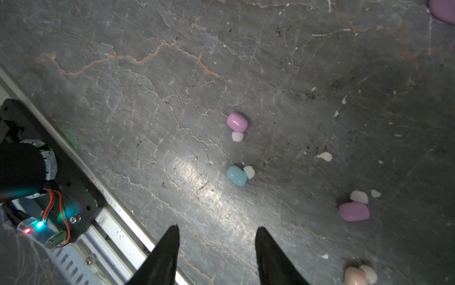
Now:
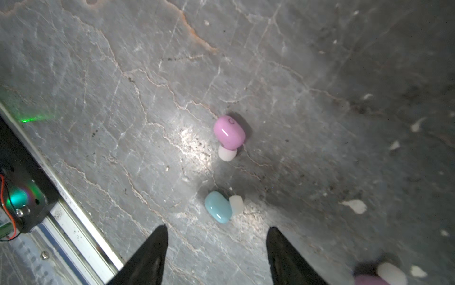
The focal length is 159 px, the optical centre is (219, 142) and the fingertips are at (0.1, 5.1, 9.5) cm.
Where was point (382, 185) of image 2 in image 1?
[336, 139]
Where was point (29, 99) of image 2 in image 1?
[87, 128]
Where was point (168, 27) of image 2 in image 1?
[191, 68]
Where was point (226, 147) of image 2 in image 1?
[237, 131]
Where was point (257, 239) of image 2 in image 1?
[267, 198]
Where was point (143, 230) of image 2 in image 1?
[178, 215]
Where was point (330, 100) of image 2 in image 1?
[294, 94]
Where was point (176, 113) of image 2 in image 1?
[199, 119]
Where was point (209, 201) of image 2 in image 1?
[230, 172]
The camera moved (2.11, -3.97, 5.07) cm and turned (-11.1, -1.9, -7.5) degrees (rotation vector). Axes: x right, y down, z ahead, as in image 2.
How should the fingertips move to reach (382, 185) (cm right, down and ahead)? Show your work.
Same point in image 1: (336, 139)
Lens distortion: small
Without the rotation = (336, 139) rotated by (11.1, 1.9, 7.5) degrees = (347, 124)
Shift in y = 124 - 185 = -61 px
Pixels from centre = 124 - 142 = -18 px
Depth = (focal length * move down - pixels from centre * move ahead) / shift = (159 * (-3.97) - (-18) * 5.07) / (-61) = (-631.23 - (-91.26)) / (-61) = -539.97 / (-61) = 8.9 cm
Right of the camera: about 9.2 cm
Down from the camera: about 2.2 cm
Offset = (right, down, depth) - fingertips = (9.2, 2.2, 8.9) - (0.1, 5.1, 9.5) = (9.1, -2.9, -0.6) cm
Between the fingers? no
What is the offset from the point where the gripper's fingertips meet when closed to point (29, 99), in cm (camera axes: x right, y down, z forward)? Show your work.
Same point in image 1: (87, 128)
Lens distortion: small
Without the rotation = (87, 128) rotated by (11.1, 1.9, 7.5) degrees = (95, 79)
Shift in x = 95 - 29 = 66 px
Pixels from centre = 95 - 219 = -124 px
Depth = (focal length * move right - pixels from centre * move ahead) / shift = (159 * 2.11 - (-124) * 5.07) / 66 = (335.49 - (-628.68)) / 66 = 964.17 / 66 = 14.6 cm
Right of the camera: about -17.4 cm
Down from the camera: about -3.7 cm
Offset = (right, down, depth) - fingertips = (-17.4, -3.7, 14.6) - (0.1, 5.1, 9.5) = (-17.5, -8.8, 5.1) cm
Between the fingers? no
